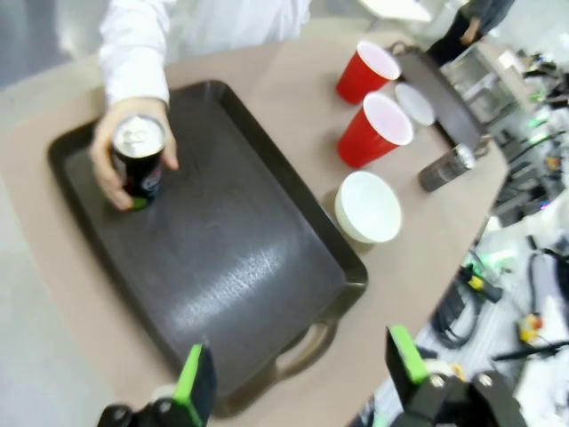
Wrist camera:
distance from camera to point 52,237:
30.5cm
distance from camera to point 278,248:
43.0cm
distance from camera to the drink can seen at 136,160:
27.2cm
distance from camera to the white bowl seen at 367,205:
46.7cm
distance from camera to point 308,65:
63.7cm
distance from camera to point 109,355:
29.6cm
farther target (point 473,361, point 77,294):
point 473,361
